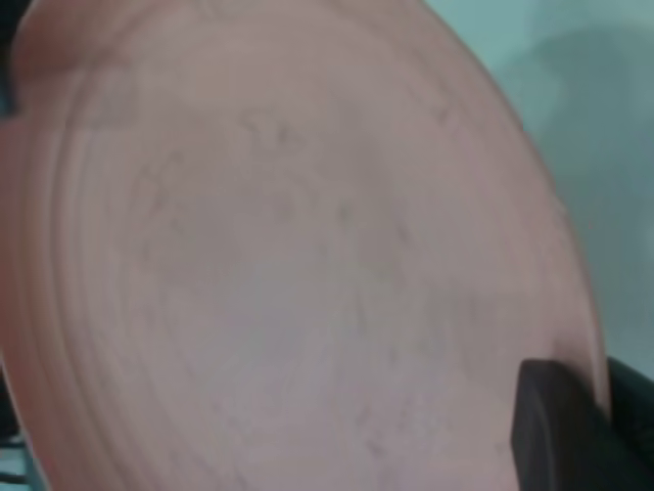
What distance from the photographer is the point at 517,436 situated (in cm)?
12.0

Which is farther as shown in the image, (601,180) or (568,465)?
(601,180)

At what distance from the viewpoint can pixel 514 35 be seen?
0.254 meters

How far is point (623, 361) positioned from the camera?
216mm

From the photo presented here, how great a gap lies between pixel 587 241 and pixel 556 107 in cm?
5.2

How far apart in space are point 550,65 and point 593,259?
0.076m

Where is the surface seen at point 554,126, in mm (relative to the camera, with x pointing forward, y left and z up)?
(239, -89, 47)

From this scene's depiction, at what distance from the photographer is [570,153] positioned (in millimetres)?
233

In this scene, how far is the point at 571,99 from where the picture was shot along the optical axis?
23.2 centimetres

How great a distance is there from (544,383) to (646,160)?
0.131 meters

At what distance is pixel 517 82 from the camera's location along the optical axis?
0.252 meters

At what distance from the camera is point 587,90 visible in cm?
22.7

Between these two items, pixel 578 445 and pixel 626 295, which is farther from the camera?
pixel 626 295

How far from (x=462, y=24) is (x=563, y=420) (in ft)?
0.718

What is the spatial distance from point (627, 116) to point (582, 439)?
6.13 inches

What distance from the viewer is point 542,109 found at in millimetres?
243

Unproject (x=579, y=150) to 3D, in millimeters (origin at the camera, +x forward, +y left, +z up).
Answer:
(229, -95, 37)

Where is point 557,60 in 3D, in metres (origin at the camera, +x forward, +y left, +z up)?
(0.237, -0.089, 0.072)

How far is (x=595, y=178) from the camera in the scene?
225 mm
